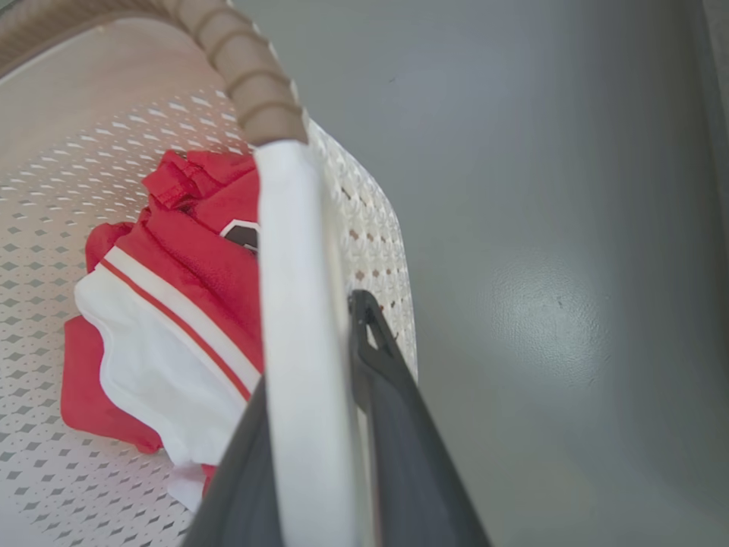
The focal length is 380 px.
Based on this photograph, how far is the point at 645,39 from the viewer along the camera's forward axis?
0.327 m

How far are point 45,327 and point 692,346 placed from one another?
46.1cm

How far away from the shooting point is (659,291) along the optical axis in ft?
1.012

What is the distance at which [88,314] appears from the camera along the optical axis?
0.573ft

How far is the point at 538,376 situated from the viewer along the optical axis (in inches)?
12.81

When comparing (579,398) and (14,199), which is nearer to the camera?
(14,199)

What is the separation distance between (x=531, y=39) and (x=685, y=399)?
0.328 meters

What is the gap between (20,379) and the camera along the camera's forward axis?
0.672 ft

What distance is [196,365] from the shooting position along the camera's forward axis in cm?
15.7

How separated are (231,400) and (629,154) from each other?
35.5 centimetres

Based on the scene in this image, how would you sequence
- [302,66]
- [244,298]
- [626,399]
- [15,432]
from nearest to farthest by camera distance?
1. [244,298]
2. [15,432]
3. [626,399]
4. [302,66]

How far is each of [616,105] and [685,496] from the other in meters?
0.309

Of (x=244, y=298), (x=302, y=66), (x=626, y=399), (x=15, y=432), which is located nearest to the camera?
(x=244, y=298)

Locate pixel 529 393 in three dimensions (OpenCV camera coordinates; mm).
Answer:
(136, 100, 325)

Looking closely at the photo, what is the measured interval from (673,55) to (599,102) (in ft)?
0.212

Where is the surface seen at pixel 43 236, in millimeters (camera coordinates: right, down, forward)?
(-202, -23, 209)

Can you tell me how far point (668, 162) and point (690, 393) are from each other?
17.8 centimetres

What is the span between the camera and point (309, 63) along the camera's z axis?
426mm

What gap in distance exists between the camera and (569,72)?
0.343m

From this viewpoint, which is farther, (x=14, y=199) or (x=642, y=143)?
(x=642, y=143)

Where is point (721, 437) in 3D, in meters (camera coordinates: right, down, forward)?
(0.258, 0.119, 0.285)

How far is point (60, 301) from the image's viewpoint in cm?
22.4

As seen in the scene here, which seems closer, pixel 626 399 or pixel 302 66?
pixel 626 399
